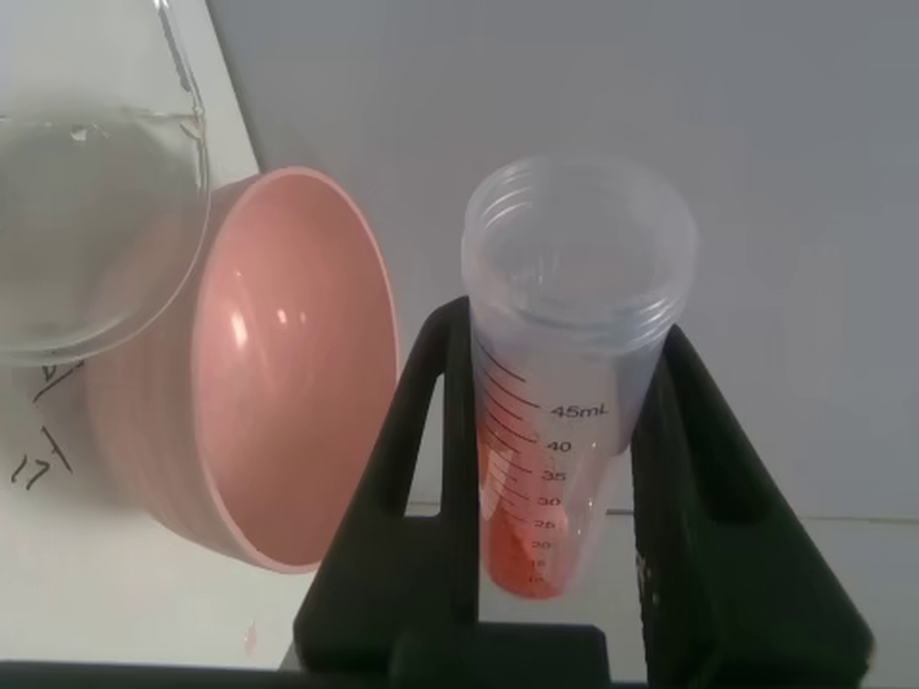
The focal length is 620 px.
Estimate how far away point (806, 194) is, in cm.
29.1
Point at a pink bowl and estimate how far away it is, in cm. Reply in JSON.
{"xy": [240, 399], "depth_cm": 27.1}
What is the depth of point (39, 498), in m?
0.200
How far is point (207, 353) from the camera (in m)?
0.256
